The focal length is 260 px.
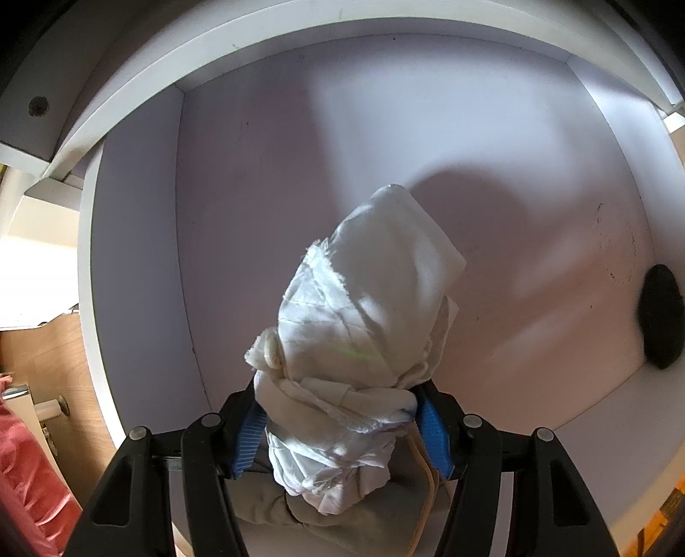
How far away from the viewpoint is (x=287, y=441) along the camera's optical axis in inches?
3.36

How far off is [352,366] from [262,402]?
0.036 metres

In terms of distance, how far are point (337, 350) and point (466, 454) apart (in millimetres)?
57

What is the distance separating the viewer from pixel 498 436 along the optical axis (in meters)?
0.064

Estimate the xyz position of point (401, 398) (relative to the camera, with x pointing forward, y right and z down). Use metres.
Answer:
(0.090, 0.023, 0.038)

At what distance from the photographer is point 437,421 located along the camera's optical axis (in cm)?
7.8

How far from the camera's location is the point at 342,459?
85 mm

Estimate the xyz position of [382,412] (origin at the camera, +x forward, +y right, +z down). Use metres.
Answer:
(0.086, 0.015, 0.041)

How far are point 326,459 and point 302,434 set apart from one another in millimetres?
14

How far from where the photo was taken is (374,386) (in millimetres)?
93

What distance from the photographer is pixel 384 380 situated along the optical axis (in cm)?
9.2

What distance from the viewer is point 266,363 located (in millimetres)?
94

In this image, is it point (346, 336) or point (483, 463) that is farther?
point (346, 336)

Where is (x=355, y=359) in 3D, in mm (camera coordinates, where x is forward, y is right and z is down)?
(91, 5, 22)

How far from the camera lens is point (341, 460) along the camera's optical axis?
8.5 centimetres

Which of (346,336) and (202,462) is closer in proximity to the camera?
(202,462)

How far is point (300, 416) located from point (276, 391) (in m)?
0.013

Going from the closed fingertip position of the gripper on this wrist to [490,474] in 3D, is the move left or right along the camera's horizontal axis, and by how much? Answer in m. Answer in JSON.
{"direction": "right", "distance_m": 0.040}

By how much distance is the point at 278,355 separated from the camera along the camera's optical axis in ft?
0.311

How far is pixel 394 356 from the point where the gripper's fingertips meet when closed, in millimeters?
45

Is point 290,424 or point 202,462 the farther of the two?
point 290,424

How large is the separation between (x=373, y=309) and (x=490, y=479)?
0.066 metres

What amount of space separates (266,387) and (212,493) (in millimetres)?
48

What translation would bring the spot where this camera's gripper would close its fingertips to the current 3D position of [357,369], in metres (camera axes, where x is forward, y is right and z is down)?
(-0.039, 0.006, -0.008)
